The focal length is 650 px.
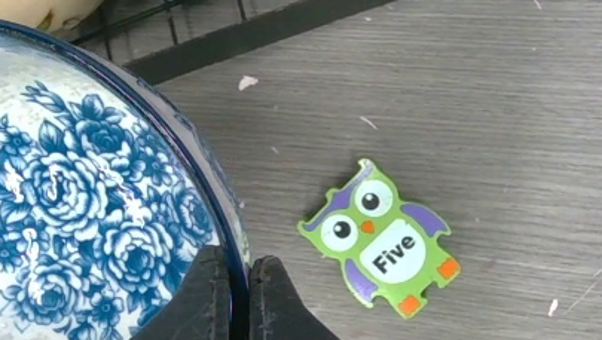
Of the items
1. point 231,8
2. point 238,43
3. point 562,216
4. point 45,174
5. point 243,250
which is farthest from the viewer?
point 231,8

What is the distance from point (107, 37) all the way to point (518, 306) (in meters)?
0.242

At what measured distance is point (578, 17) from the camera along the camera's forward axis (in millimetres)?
308

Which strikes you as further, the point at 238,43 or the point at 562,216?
the point at 562,216

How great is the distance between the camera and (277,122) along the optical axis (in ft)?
1.081

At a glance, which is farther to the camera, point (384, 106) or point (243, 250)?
point (384, 106)

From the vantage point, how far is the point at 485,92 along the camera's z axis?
0.315 metres

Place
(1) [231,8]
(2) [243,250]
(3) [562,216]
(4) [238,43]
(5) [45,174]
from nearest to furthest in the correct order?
(2) [243,250] → (5) [45,174] → (4) [238,43] → (3) [562,216] → (1) [231,8]

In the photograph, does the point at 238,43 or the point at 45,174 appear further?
the point at 238,43

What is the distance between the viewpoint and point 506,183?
0.314 metres

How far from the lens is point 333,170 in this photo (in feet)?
1.068

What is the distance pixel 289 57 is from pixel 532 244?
0.150 meters

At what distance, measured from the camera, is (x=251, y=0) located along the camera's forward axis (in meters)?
0.330

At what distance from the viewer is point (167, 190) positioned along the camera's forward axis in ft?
0.553

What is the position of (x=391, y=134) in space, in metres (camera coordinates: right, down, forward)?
(0.044, -0.017, 0.321)

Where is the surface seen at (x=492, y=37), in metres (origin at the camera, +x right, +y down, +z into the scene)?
(0.090, -0.063, 0.314)

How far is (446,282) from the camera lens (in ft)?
0.986

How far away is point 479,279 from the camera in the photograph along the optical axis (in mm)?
316

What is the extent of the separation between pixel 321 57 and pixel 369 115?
3.8cm

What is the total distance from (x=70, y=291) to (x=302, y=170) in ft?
0.531

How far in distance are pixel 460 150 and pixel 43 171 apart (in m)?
0.205

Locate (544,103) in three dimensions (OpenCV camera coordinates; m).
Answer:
(0.114, -0.031, 0.311)

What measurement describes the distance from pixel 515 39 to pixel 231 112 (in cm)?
14.2
